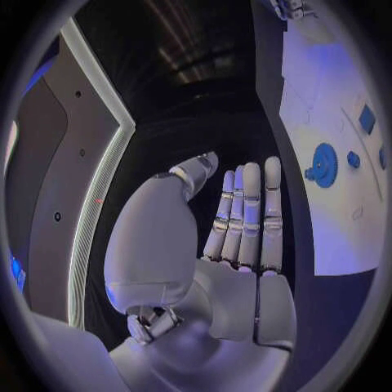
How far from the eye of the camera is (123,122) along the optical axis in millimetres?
1307

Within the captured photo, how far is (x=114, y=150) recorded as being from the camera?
46.87 inches

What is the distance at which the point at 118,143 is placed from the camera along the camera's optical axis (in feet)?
4.059

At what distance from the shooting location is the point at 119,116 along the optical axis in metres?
1.259

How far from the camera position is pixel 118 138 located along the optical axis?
1.232m

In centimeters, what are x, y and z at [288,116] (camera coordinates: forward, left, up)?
(22.4, -26.6, 18.4)

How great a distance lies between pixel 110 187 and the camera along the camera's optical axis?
1.143 meters

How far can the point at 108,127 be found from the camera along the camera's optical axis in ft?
3.704

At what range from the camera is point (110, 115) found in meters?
1.150

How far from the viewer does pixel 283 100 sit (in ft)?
0.765
